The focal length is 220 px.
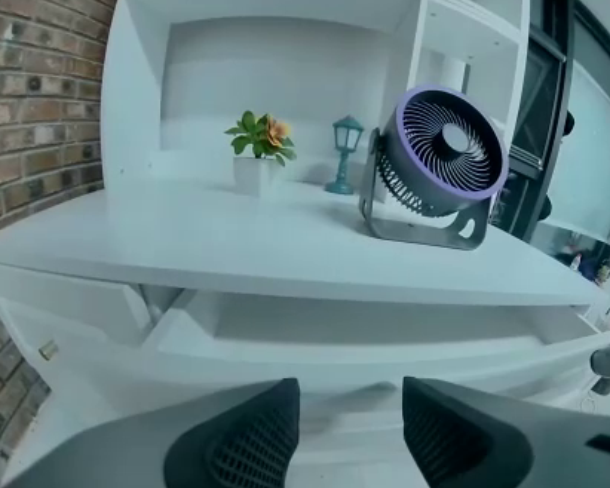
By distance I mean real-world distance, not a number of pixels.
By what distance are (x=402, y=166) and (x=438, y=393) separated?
0.205 m

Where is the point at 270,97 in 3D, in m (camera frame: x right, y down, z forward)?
(-0.120, -0.464, 0.666)

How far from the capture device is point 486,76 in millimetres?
431

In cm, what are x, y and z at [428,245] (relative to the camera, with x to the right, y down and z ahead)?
(14.7, 0.0, 24.4)

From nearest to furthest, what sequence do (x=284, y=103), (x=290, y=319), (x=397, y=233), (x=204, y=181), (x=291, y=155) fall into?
(x=397, y=233)
(x=290, y=319)
(x=291, y=155)
(x=204, y=181)
(x=284, y=103)

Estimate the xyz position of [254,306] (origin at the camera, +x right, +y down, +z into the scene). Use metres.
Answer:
(-0.074, 0.088, 0.317)

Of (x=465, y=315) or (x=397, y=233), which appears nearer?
(x=397, y=233)

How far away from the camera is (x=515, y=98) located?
350 millimetres

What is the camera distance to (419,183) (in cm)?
20.2

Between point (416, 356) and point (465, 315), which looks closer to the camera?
point (416, 356)

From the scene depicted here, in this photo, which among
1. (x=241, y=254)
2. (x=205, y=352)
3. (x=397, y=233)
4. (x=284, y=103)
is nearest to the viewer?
(x=241, y=254)

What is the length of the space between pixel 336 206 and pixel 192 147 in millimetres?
602

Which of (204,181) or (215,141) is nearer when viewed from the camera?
(204,181)

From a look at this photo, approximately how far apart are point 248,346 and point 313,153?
63.2 cm

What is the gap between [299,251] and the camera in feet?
0.645

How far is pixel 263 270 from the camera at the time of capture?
0.160 meters

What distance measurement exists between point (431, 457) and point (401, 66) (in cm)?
64.1

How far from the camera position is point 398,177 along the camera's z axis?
0.749 ft

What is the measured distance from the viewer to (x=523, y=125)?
3.181 feet

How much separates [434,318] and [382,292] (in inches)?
8.89

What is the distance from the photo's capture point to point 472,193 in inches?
7.33

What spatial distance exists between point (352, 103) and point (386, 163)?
1.844 ft

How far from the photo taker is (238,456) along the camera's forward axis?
0.165 ft
